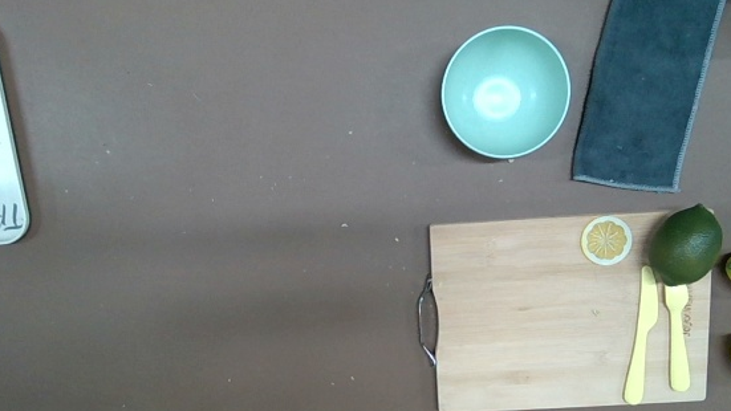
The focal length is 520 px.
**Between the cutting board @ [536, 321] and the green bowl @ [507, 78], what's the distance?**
roughly 285 millimetres

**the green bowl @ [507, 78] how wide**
roughly 134 millimetres

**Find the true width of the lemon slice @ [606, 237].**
roughly 59 millimetres

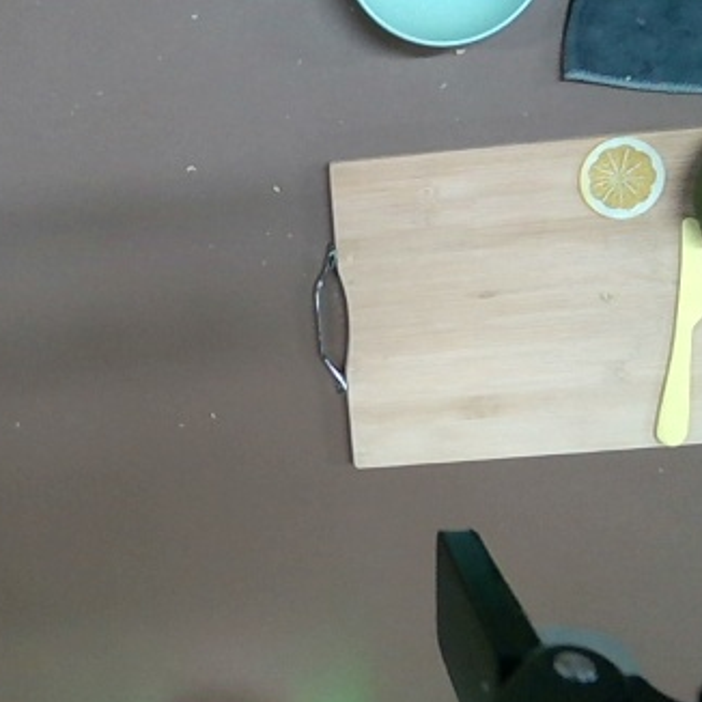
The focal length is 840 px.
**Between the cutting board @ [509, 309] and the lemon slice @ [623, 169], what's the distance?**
roughly 127 millimetres

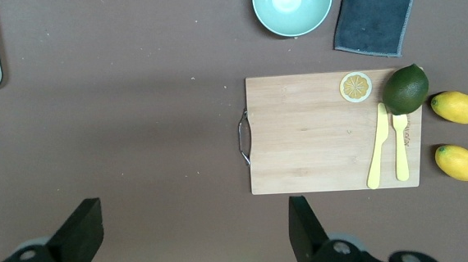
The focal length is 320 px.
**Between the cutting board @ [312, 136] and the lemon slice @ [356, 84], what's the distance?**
roughly 128 millimetres

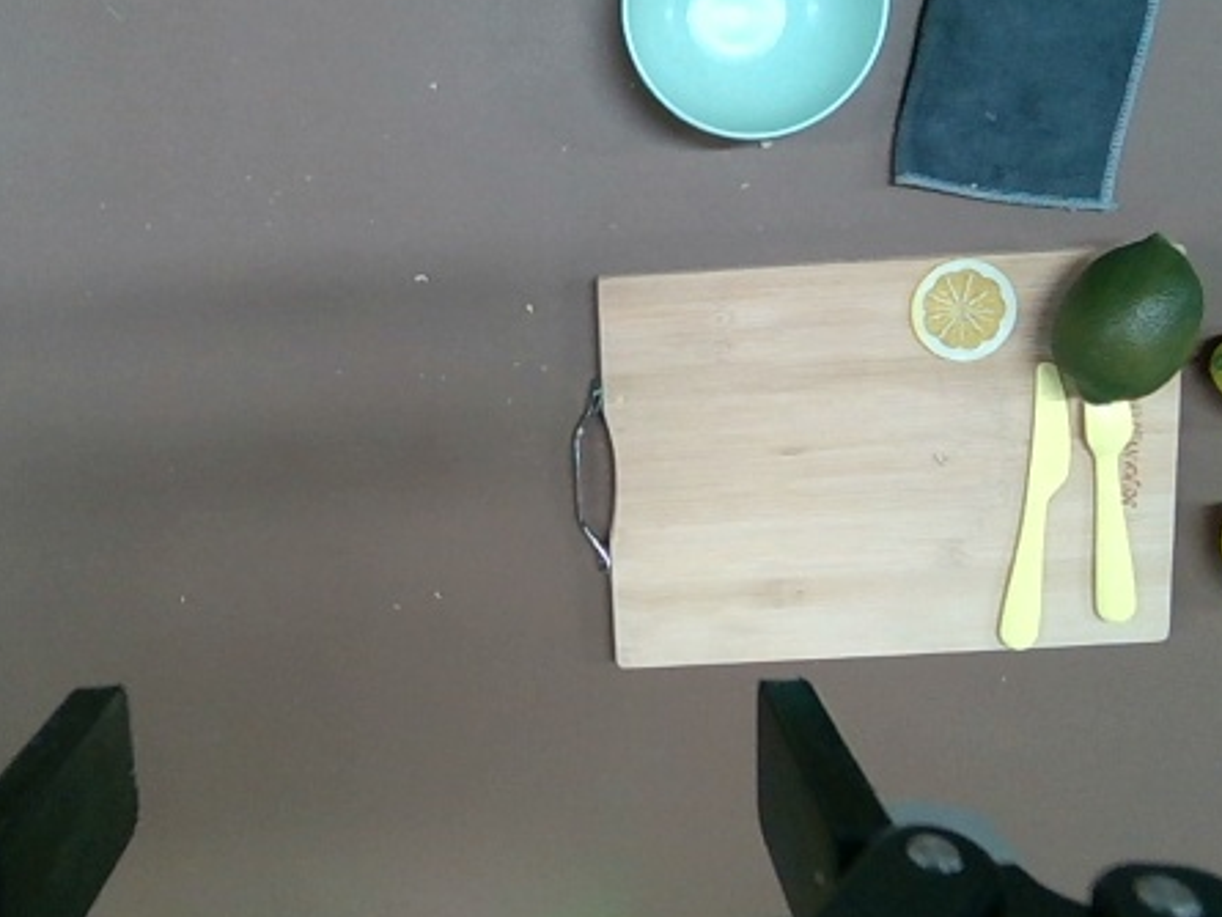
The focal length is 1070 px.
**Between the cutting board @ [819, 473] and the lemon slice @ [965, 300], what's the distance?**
roughly 127 millimetres

